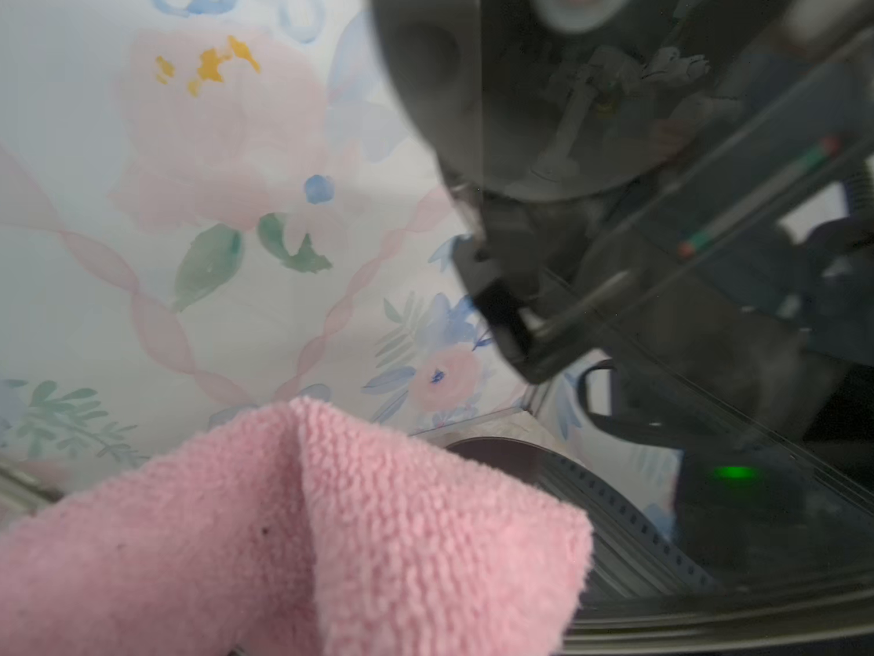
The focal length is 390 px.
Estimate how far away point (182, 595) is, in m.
0.069
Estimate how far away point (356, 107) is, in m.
0.378
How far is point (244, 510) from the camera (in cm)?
7.0
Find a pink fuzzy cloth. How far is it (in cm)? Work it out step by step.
Position in the image: (125, 585)
Edge pixels: (3, 532), (590, 532)
Span in the image = 590 - 3 = 587 px
Actual span ≈ 10.5 cm
Distance from the camera = focal length · actual span / span in the image = 390 · 10.5 / 587 = 7.0 cm
